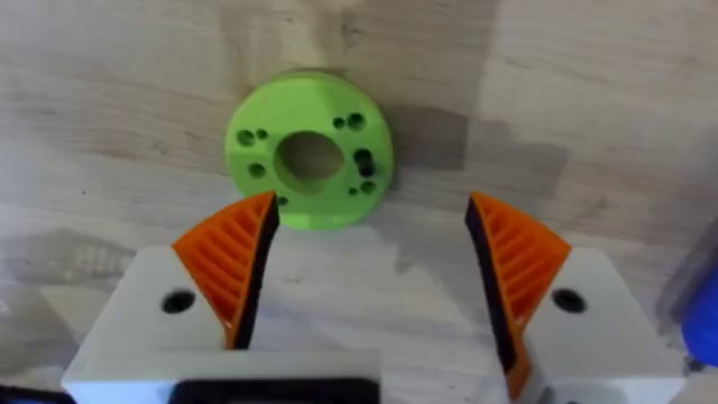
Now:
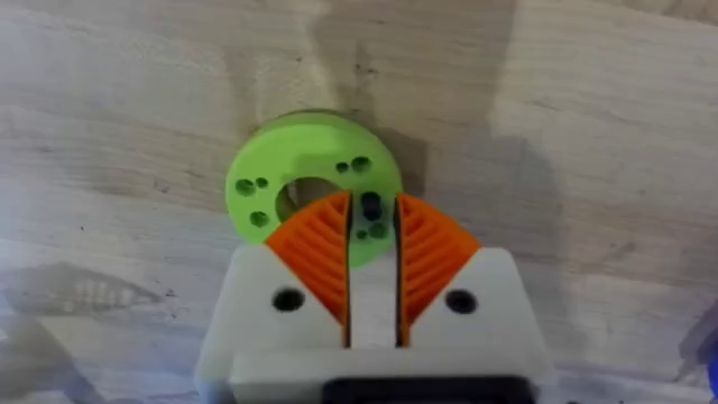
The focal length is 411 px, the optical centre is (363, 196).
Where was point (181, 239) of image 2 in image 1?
[178, 202]
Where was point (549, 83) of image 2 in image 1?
[520, 42]
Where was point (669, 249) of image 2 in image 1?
[638, 205]
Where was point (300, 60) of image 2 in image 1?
[290, 20]
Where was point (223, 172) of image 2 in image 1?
[220, 132]
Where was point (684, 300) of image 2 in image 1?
[656, 257]
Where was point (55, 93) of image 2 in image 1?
[60, 56]
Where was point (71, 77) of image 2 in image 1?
[76, 40]
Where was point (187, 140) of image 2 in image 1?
[185, 101]
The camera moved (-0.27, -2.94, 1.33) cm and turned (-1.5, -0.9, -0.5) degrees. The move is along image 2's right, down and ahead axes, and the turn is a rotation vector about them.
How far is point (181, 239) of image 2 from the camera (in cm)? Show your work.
Match in image 1: (178, 202)
Lens distortion: small
Corrected for the turn = (178, 202) rotated by (1.5, 0.9, 0.5) degrees = (186, 190)
Shift in y = 190 − 239 = -49 px
Pixels from centre = 190 − 196 = -6 px
Depth = (focal length × move down − pixels from centre × move ahead) / shift = (411 × (-2.94) − (-6) × 1.33) / (-49) = (-1208.34 − (-7.98)) / (-49) = -1200.36 / (-49) = 24.5 cm
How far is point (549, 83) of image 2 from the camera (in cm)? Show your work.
Match in image 1: (520, 42)
Lens distortion: small
Corrected for the turn = (520, 42) rotated by (1.5, 0.9, 0.5) degrees = (531, 30)
Shift in y = 30 − 83 = -53 px
Pixels from centre = 30 − 196 = -166 px
Depth = (focal length × move down − pixels from centre × move ahead) / shift = (411 × (-2.94) − (-166) × 1.33) / (-53) = (-1208.34 − (-220.78)) / (-53) = -987.56 / (-53) = 18.6 cm
